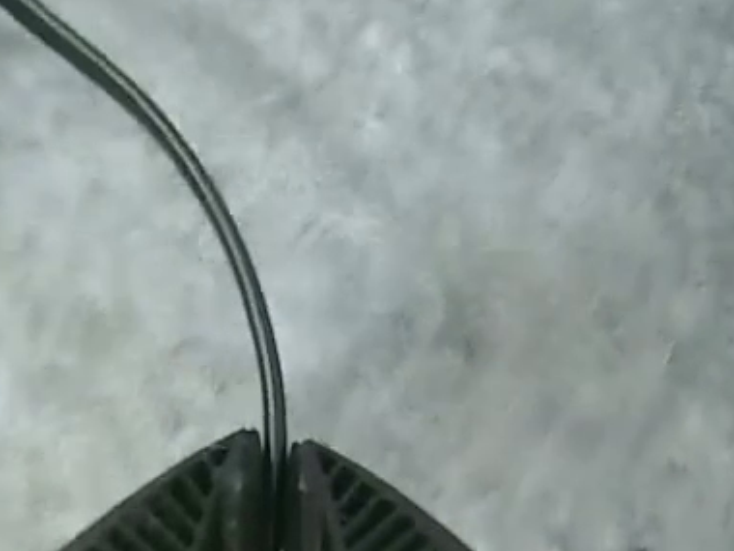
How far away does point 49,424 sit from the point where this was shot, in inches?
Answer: 7
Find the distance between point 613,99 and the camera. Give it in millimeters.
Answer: 186
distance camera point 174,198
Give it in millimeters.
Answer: 175
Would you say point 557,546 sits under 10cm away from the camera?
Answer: no
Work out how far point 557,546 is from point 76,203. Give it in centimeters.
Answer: 13
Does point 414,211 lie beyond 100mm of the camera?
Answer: yes
